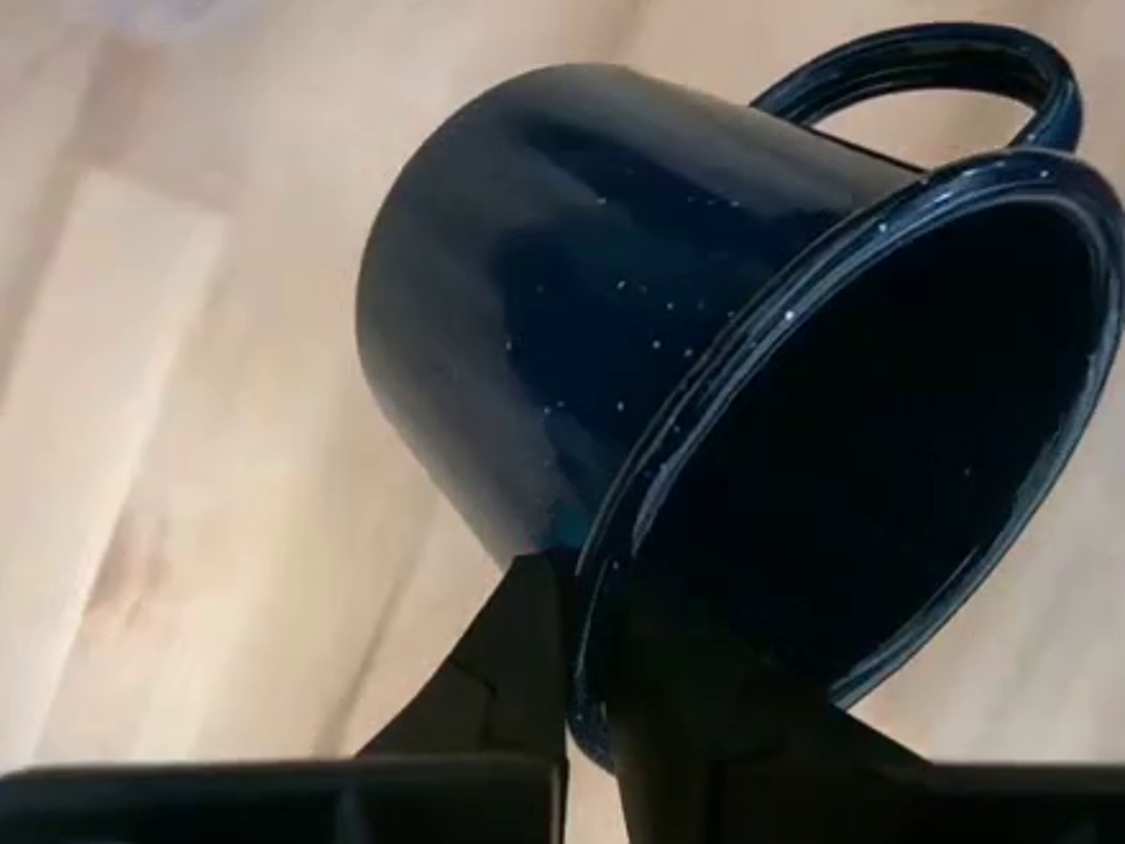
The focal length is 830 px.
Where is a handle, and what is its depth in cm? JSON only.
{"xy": [970, 57], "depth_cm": 13.5}
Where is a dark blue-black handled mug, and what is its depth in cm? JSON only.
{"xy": [737, 341], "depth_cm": 9.0}
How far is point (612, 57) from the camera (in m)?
0.26
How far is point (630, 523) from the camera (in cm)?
9.4
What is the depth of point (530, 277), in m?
0.12
